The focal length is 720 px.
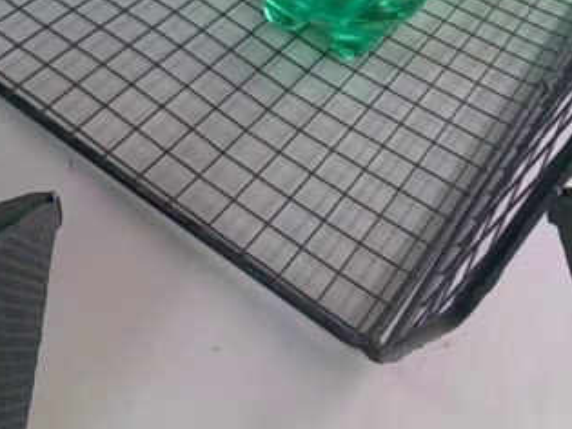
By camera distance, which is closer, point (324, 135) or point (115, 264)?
point (115, 264)

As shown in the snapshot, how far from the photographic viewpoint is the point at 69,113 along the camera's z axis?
0.733 feet

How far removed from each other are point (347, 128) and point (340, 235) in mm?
44

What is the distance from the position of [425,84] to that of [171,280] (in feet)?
0.421

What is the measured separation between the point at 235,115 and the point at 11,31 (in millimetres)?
81

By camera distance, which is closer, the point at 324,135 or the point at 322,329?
the point at 322,329

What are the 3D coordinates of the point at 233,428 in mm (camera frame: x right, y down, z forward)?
(-14, 54, 186)

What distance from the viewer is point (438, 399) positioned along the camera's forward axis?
0.204 metres

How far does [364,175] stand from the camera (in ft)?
0.792

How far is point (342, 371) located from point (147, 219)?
71mm

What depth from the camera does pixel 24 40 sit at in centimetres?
23.4

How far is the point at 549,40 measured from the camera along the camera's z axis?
11.90 inches

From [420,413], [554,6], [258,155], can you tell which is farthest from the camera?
[554,6]

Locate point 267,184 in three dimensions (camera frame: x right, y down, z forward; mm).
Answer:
(-6, -10, 230)

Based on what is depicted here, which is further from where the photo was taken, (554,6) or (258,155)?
(554,6)

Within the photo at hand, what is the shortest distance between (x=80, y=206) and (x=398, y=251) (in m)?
0.098

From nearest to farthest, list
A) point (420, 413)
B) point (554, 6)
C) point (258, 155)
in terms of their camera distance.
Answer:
point (420, 413)
point (258, 155)
point (554, 6)

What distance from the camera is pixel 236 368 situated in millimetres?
195

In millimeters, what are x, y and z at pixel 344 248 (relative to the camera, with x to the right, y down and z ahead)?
(18, 10, 224)

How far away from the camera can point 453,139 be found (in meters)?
0.259

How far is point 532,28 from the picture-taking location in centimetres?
30.5

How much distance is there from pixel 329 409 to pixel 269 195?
0.225ft

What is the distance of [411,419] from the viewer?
0.655 feet
